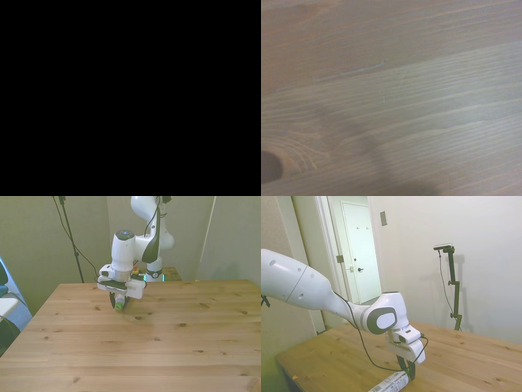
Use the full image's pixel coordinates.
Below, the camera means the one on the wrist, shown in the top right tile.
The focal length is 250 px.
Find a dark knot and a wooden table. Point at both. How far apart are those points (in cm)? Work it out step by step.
Dark knot: pixel (269, 166), depth ≈ 14.2 cm
Wooden table: pixel (416, 102), depth ≈ 15.7 cm
Offset across the image ≈ 9.1 cm
Depth offset = 15.7 - 14.2 = 1.5 cm
Straight-line distance = √(offset across the image² + depth offset²) = √(9.1² + 1.5²) = 9.2 cm
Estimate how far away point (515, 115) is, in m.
0.169
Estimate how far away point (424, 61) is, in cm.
15.9
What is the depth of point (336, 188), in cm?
14.7
